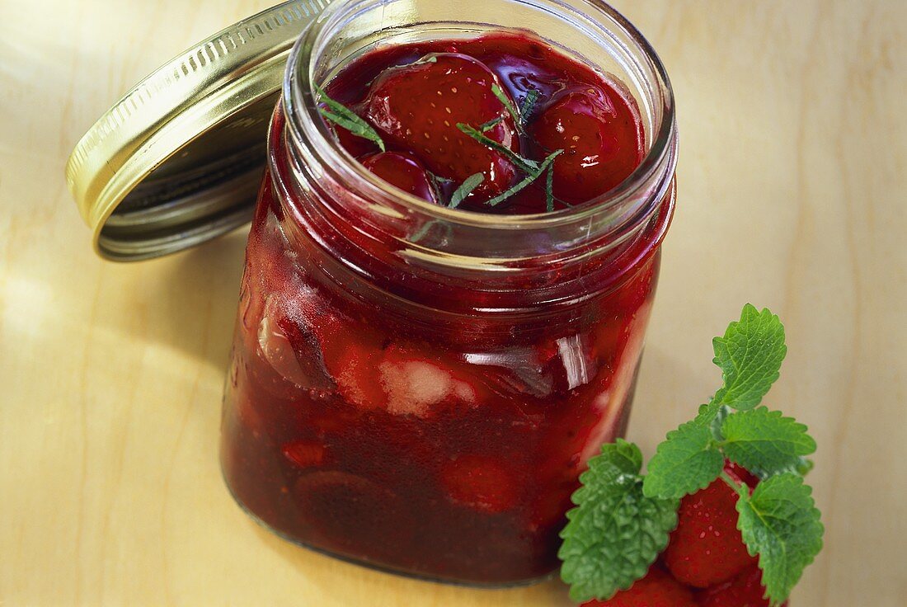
does the mint sprig at x=697, y=468 exceed 0.8m in distance from the camera
True or false?
False.

does the mint leaf at x=613, y=525 exceed 0.1m in distance from the camera
True or false?
True.

does the jar base at x=378, y=565 exceed 0.7m in distance from the camera
True or false?
False.

does pixel x=384, y=162 exceed 0.5m in distance from the camera
True or false?
False.

